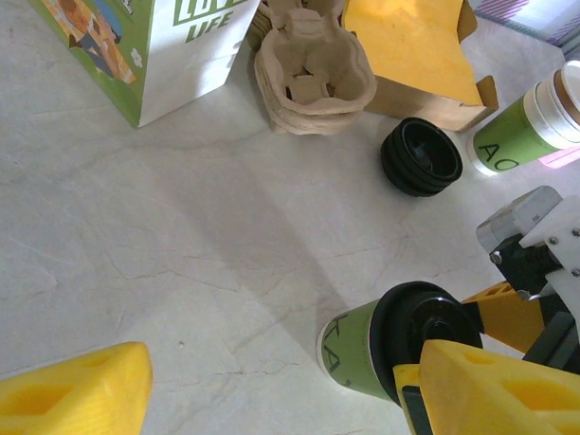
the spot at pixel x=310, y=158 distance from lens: 40.6cm
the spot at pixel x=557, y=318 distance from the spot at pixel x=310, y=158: 27.2cm
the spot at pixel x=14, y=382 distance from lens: 6.8cm
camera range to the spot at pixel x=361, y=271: 38.4cm
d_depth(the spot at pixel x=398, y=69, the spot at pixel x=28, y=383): 39.4cm
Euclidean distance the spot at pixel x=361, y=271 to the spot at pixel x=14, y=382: 34.1cm
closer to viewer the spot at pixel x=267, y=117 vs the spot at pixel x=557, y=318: The spot at pixel x=557, y=318
